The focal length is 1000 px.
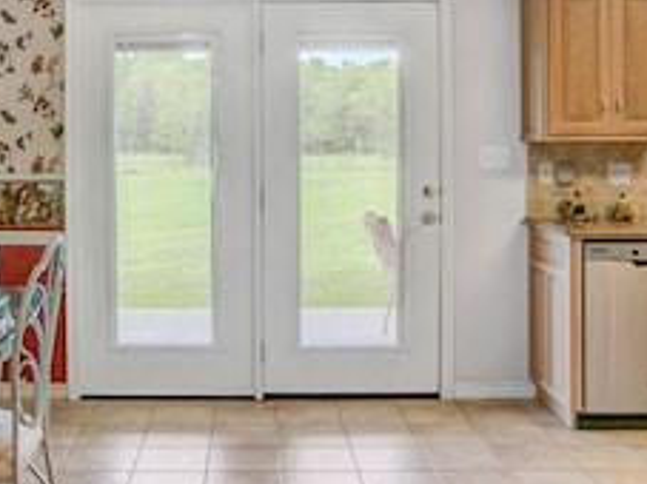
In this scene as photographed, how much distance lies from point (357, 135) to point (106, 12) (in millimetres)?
1340

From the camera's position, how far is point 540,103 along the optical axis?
4621 mm

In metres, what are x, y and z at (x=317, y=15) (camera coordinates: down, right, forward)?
(-1.09, -0.03, 4.72)

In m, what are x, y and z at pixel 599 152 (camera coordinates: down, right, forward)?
(-0.45, 1.33, 4.95)

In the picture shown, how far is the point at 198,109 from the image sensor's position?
4.74 meters

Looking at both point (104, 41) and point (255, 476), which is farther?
point (104, 41)

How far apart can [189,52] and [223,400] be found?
1.68 metres

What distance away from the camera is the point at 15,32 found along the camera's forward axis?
4644 millimetres

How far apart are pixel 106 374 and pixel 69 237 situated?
0.69 metres

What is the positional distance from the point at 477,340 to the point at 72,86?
2304 mm

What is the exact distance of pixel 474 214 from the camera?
4907mm

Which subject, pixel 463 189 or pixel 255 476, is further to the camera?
pixel 463 189

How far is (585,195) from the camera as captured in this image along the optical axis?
4.95 meters

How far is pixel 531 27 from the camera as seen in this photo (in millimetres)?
4671

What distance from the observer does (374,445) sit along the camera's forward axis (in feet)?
13.9

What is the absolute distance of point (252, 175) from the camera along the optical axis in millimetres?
4776

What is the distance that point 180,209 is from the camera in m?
4.79

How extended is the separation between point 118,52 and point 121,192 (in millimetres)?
673

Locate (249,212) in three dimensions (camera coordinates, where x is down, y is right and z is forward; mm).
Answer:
(-150, -362, 4802)

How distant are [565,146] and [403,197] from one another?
2.71 ft
